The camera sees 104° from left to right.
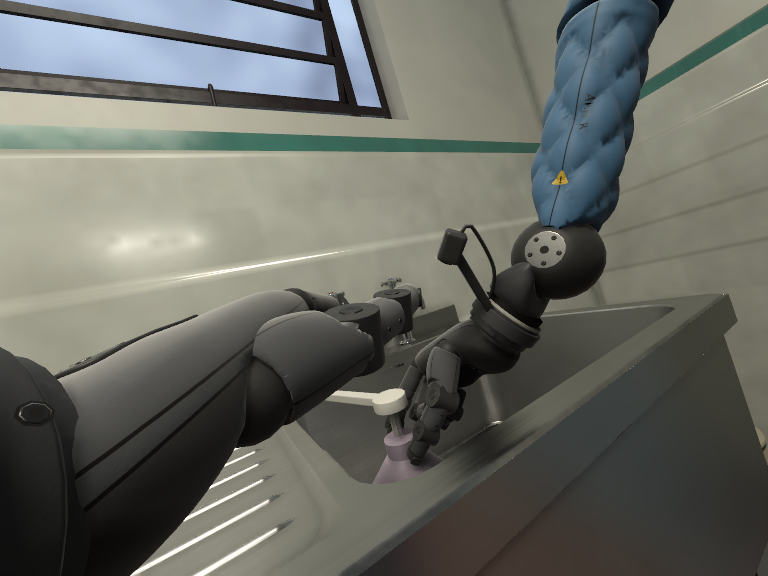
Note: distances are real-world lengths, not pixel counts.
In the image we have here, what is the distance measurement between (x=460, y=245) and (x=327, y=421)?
0.560m

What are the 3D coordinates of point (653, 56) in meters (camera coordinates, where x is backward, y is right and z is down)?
(-1.083, 0.964, -0.828)

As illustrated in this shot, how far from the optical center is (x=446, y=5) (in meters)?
1.277

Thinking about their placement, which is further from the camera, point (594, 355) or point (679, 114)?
point (679, 114)

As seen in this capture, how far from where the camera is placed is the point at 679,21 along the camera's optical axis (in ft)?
3.323

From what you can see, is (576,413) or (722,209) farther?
(722,209)

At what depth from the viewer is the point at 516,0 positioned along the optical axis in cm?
143.4

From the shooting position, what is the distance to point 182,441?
55 millimetres

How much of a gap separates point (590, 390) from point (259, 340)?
296mm

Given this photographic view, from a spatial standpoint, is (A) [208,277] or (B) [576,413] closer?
(B) [576,413]

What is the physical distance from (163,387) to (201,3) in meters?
1.288

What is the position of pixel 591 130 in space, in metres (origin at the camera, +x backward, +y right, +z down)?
(-0.233, 0.160, -0.121)

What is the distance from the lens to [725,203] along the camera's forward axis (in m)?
1.011

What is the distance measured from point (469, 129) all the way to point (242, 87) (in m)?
0.823

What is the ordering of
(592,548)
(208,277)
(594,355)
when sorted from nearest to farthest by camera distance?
(592,548) → (594,355) → (208,277)

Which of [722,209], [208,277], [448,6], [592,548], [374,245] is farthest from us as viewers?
[448,6]

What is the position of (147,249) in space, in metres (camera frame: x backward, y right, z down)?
(-0.649, -0.507, -0.083)

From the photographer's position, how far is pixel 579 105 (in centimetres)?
23.9

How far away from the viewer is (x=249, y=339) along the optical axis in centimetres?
8.3

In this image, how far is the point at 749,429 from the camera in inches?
16.69

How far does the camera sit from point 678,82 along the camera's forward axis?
1043 mm

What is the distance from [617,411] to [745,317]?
1261mm

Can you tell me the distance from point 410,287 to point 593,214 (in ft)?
0.570
